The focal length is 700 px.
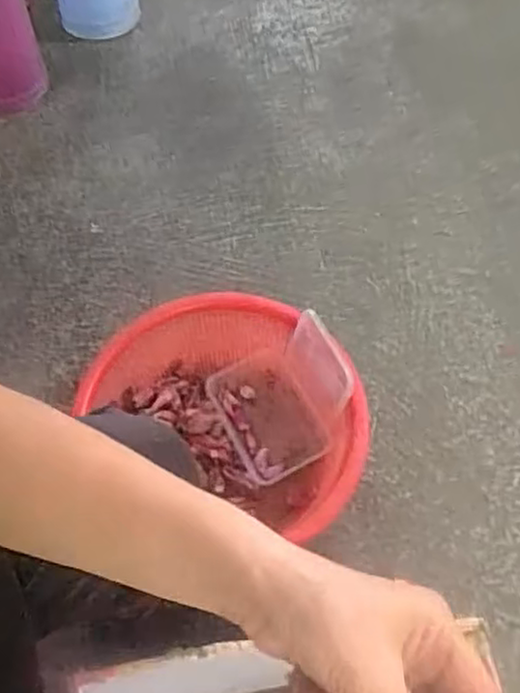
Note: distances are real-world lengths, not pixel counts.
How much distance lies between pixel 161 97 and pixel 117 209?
0.315 meters

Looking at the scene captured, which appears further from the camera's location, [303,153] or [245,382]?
[303,153]

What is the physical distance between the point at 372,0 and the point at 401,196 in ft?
1.975

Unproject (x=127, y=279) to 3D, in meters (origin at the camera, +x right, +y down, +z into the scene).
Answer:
(-0.212, -0.107, 1.102)

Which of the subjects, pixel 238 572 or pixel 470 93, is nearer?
pixel 238 572

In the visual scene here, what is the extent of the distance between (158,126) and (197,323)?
544 mm

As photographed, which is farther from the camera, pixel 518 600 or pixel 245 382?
pixel 245 382

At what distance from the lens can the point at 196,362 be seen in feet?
3.138

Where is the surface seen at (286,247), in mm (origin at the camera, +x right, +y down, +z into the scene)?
(42, -159, 1115)

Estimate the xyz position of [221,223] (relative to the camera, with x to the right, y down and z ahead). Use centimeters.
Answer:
(-6.3, -20.2, 113.6)

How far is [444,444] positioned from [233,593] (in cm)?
64.9

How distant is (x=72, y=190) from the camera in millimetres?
1173

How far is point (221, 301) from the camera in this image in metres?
0.903

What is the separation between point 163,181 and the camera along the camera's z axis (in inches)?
46.18

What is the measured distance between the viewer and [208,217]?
114.2 cm

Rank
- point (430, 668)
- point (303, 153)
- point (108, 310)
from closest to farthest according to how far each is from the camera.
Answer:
point (430, 668), point (108, 310), point (303, 153)

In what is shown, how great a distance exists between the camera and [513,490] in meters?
0.910

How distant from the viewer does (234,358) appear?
94.0cm

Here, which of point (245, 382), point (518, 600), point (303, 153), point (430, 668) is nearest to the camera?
point (430, 668)

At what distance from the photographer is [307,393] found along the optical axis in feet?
3.040

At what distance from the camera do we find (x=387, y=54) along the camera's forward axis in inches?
53.02

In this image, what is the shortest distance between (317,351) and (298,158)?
0.491 m

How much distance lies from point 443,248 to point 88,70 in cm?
82.3
